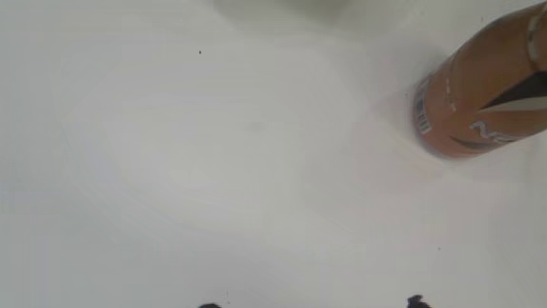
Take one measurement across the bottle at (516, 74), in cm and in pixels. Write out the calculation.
Actual span ≈ 5.2 cm
Edge pixels: (496, 20), (537, 132)
Span in pixels = √((537 − 496)² + (132 − 20)²) = 119 px
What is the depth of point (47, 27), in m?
0.260
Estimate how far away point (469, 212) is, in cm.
28.9
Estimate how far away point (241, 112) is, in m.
0.272
